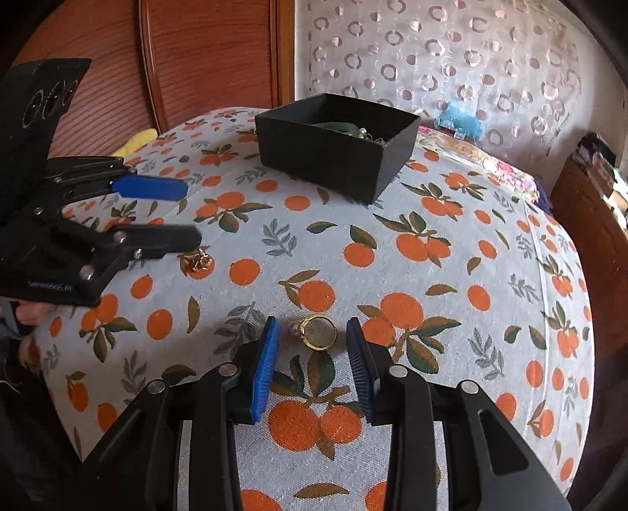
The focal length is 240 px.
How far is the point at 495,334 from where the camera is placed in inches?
4.85

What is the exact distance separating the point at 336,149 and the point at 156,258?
0.149 metres

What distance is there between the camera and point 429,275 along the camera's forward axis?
0.153 metres

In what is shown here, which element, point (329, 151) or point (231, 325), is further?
point (329, 151)

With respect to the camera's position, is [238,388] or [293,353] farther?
[293,353]

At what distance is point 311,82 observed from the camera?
1.769 meters

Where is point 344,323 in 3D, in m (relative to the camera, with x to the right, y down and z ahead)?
(0.018, 0.033, 0.133)

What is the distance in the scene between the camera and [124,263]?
9.3cm

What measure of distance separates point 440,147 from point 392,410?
1.242m

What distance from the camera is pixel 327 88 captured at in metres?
1.754

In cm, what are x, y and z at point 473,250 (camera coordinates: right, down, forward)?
(13.2, -1.2, 16.8)

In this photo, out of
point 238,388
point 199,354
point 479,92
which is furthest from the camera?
point 479,92

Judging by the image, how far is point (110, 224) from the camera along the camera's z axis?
7.36 inches

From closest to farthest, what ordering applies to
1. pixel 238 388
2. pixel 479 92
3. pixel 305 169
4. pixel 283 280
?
pixel 238 388, pixel 283 280, pixel 305 169, pixel 479 92

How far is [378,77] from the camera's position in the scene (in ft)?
4.834

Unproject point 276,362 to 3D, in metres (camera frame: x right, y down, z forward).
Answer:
(-0.019, 0.051, 0.119)

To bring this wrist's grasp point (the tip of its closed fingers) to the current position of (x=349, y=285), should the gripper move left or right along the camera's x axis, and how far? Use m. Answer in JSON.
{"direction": "right", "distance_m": 0.022}

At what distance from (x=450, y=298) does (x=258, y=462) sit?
148 mm

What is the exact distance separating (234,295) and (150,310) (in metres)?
0.062

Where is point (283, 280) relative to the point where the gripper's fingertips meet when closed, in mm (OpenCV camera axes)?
(-19, -27, 21)

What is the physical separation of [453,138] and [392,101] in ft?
2.907

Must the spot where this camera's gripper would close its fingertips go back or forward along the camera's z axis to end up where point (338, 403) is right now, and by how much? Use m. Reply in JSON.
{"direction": "back", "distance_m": 0.024}

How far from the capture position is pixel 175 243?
11.9cm

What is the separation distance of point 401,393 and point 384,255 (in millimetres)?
109

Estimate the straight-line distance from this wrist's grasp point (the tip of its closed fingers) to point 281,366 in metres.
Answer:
0.026

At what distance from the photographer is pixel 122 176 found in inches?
4.87

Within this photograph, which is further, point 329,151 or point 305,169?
point 305,169
